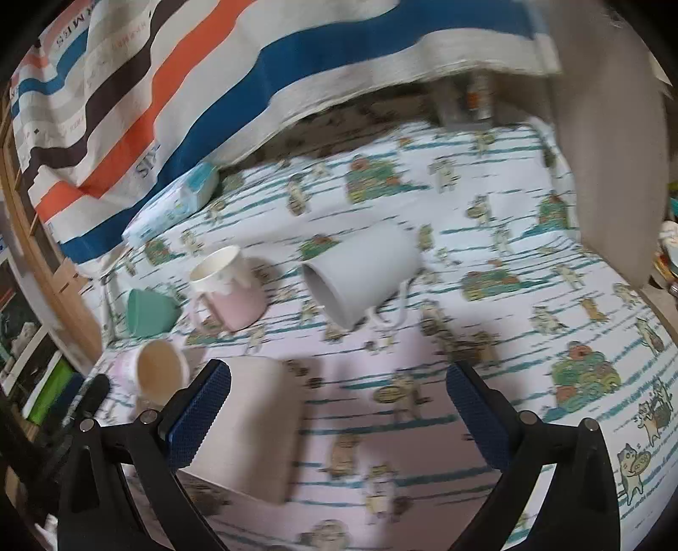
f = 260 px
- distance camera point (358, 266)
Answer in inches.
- 9.4 in
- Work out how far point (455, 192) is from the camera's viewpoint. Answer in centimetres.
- 31.4 cm
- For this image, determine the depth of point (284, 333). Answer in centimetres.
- 30.1 cm
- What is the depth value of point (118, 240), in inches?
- 16.0 in
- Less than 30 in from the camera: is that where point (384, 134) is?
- Yes
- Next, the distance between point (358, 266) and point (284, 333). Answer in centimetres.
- 12.7 cm
